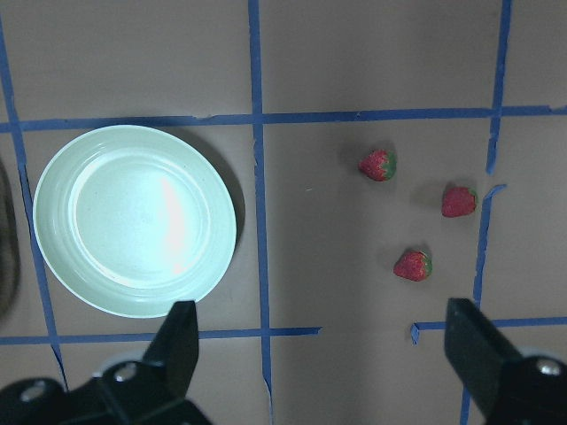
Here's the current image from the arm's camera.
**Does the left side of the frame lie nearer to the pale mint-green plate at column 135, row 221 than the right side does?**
yes

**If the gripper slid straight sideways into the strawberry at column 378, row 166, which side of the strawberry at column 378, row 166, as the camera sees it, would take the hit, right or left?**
left

